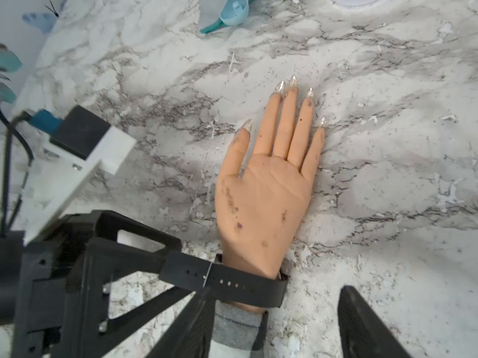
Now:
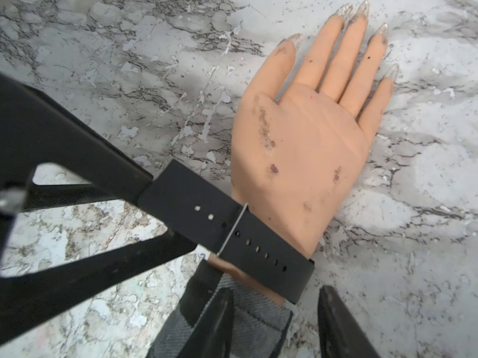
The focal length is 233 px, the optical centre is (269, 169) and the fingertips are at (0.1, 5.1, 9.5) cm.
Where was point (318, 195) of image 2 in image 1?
[272, 234]
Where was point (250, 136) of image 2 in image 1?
[222, 208]
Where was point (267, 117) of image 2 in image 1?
[231, 192]
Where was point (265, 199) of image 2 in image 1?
[236, 247]
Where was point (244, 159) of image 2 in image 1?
[220, 223]
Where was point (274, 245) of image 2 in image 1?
[240, 278]
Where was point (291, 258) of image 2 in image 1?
[256, 282]
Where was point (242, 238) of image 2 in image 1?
[217, 280]
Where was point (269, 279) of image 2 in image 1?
[242, 299]
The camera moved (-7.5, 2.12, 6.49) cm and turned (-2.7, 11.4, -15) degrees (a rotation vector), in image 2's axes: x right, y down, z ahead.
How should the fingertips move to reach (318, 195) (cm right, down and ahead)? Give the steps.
Same point in image 1: (272, 234)
Lens distortion: small
With the camera's turn undone = (272, 234) rotated by (2.7, -11.4, 15) degrees = (210, 216)
Shift in x = 210 - 318 = -108 px
Pixels from centre = 210 - 269 = -59 px
Depth = (focal length * move right - pixels from centre * move ahead) / shift = (233 * (-7.5) - (-59) * 6.49) / (-108) = (-1747.5 - (-382.91)) / (-108) = -1364.59 / (-108) = 12.6 cm
Right of the camera = (x - centre x) * depth / focal length = (318 - 269) * 12.6 / 233 = 2.6 cm
Down from the camera = (y - centre y) * depth / focal length = (195 - 169) * 12.6 / 233 = 1.4 cm
Offset = (right, down, depth) - fingertips = (2.6, 1.4, 12.6) - (0.1, 5.1, 9.5) = (2.5, -3.7, 3.1) cm
Between the fingers? no
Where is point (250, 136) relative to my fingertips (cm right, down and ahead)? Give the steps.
Same point in image 1: (222, 208)
Lens distortion: small
With the camera's turn undone = (222, 208) rotated by (2.7, -11.4, 15) degrees = (164, 179)
Shift in x = 164 - 250 = -86 px
Pixels from centre = 164 - 269 = -105 px
Depth = (focal length * move right - pixels from centre * move ahead) / shift = (233 * (-7.5) - (-105) * 6.49) / (-86) = (-1747.5 - (-681.45)) / (-86) = -1066.05 / (-86) = 12.4 cm
Right of the camera = (x - centre x) * depth / focal length = (250 - 269) * 12.4 / 233 = -1.0 cm
Down from the camera = (y - centre y) * depth / focal length = (136 - 169) * 12.4 / 233 = -1.8 cm
Offset = (right, down, depth) - fingertips = (-1.0, -1.8, 12.4) - (0.1, 5.1, 9.5) = (-1.1, -6.9, 2.9) cm
Between the fingers? no
